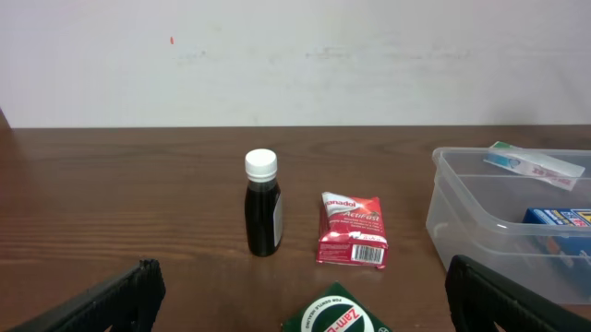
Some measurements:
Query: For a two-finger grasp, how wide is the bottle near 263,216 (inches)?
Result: 1.4 in
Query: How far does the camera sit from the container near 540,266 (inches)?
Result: 9.2 in
